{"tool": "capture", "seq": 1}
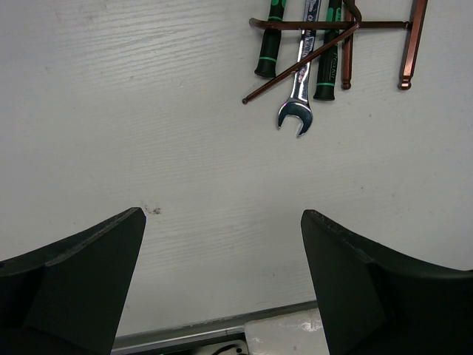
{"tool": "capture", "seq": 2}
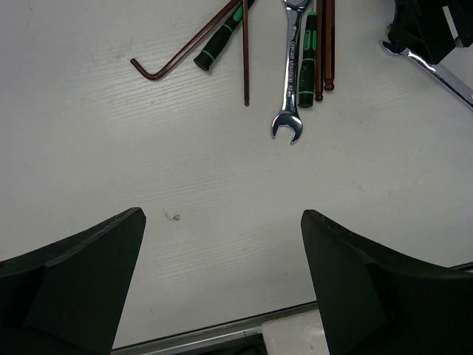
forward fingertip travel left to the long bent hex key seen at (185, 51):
219 millimeters
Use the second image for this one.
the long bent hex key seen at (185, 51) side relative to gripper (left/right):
left
